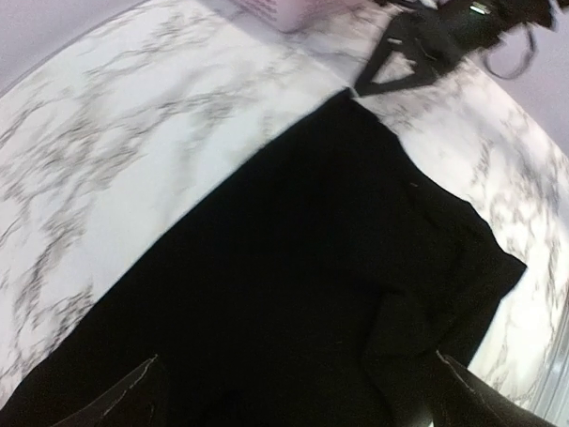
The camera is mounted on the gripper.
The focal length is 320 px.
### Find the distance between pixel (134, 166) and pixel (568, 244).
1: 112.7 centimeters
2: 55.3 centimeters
2

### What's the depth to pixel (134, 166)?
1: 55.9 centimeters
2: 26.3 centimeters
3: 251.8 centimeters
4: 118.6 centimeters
2

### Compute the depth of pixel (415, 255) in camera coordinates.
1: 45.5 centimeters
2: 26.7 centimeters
2

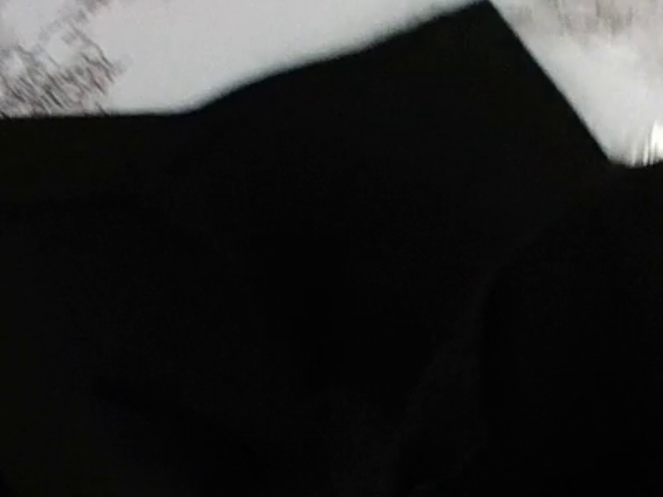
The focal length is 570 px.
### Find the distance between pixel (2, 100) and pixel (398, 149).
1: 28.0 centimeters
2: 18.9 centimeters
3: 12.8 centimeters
1

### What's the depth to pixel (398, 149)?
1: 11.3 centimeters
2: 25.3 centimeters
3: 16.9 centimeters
3

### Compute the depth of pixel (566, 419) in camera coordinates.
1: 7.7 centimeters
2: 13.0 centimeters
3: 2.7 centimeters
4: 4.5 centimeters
2

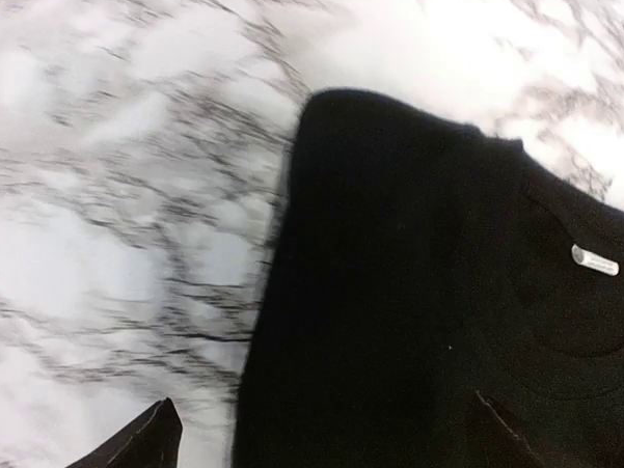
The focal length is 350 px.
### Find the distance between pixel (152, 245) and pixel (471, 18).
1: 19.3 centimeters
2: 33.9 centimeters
1

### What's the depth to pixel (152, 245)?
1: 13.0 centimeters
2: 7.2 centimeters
1

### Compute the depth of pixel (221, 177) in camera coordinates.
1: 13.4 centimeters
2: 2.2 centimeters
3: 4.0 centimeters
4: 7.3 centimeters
1

